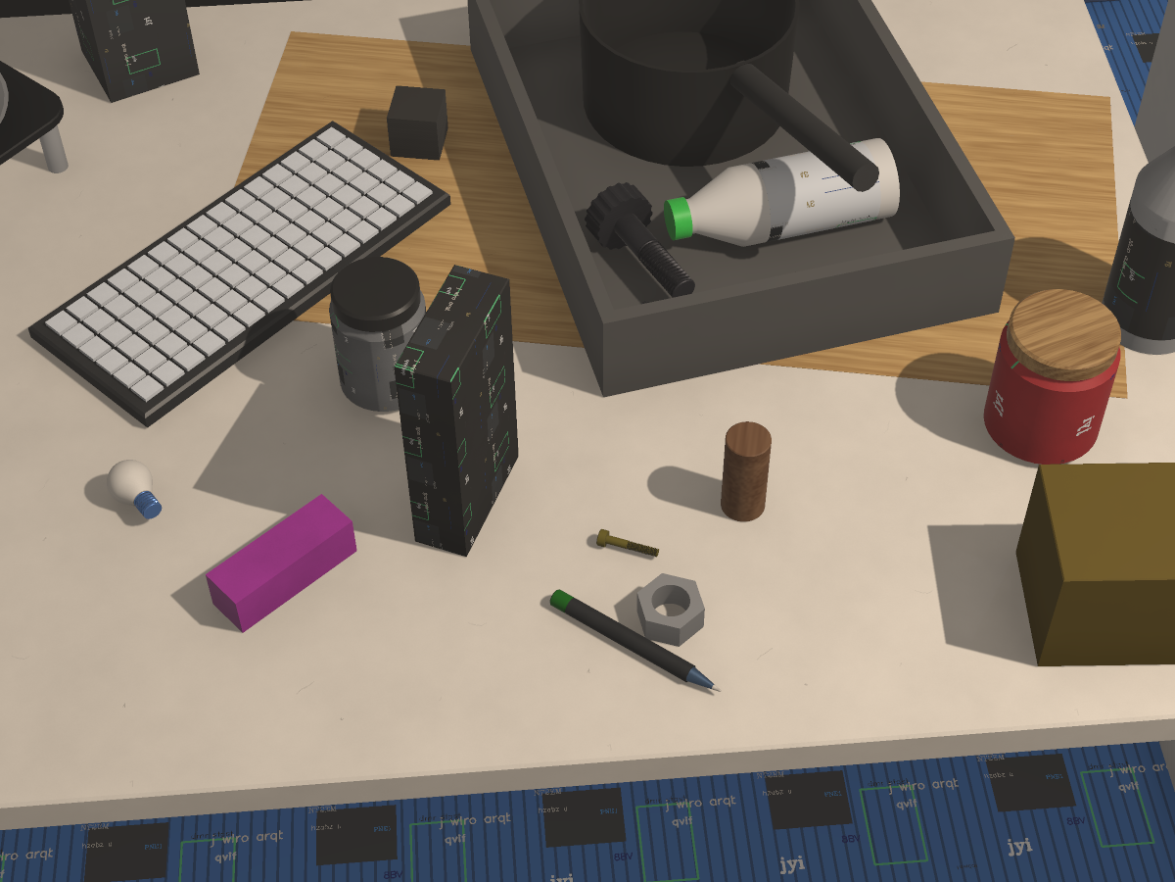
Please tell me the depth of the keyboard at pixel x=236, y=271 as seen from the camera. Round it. 1.4 metres
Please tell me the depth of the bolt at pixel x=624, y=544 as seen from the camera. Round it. 1.3 metres
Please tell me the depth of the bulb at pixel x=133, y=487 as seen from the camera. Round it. 1.3 metres
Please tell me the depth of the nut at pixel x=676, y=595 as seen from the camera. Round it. 1.3 metres
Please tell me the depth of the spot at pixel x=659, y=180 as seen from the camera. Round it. 1.5 metres
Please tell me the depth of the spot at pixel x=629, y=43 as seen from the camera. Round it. 1.6 metres
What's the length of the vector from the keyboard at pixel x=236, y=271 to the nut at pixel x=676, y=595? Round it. 0.4 metres
